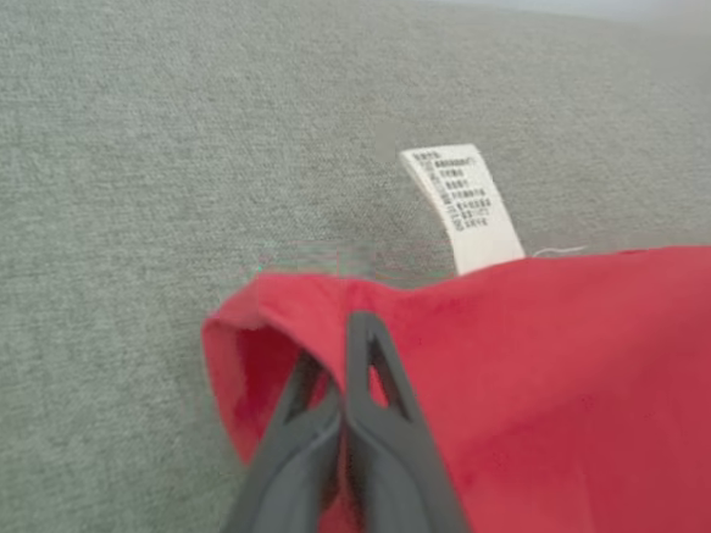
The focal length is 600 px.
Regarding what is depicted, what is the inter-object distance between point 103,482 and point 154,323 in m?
0.04

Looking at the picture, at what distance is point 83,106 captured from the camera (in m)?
0.17

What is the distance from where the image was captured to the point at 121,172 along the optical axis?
153 mm

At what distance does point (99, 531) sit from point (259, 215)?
0.09 metres

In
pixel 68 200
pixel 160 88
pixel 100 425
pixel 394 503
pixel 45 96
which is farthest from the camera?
pixel 160 88

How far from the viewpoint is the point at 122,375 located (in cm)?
11.8

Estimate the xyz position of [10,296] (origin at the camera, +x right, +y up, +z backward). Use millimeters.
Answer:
(-72, -6, -120)

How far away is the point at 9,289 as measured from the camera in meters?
0.12

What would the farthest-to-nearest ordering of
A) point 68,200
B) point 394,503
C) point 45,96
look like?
point 45,96, point 68,200, point 394,503

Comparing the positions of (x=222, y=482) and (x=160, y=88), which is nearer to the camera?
(x=222, y=482)

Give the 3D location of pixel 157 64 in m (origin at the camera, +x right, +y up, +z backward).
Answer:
(-0.063, 0.065, -0.192)

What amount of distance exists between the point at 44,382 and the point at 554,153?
0.21 meters

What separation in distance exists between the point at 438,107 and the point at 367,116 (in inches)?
1.49

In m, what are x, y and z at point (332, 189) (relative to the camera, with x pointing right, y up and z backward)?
(-0.007, 0.023, -0.179)

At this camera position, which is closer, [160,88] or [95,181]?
[95,181]

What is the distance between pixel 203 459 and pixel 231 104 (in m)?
0.12

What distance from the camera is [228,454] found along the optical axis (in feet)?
0.38

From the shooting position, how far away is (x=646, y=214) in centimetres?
24.1

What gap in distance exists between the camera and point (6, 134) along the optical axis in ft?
0.49

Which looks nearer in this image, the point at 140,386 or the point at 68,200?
the point at 140,386

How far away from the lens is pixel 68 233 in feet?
0.44

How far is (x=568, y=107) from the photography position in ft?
0.91

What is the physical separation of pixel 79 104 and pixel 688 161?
0.27 meters
